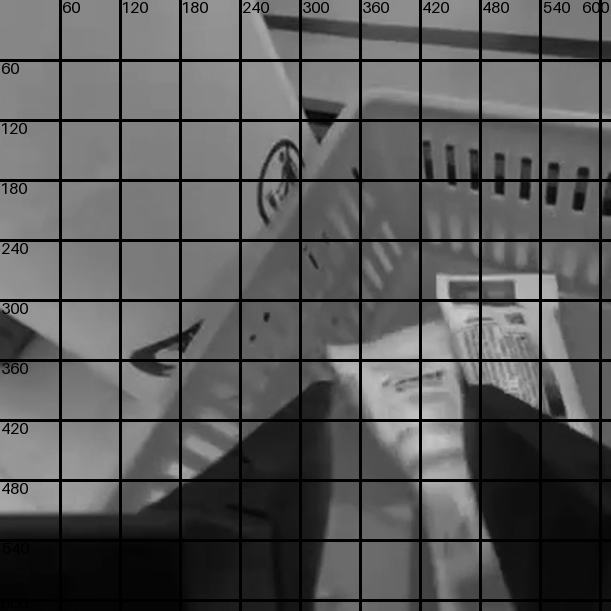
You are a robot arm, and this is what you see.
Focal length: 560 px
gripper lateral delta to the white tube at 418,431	0.006 meters right.
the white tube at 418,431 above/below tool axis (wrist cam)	0.013 meters down.
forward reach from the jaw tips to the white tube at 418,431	0.011 meters.
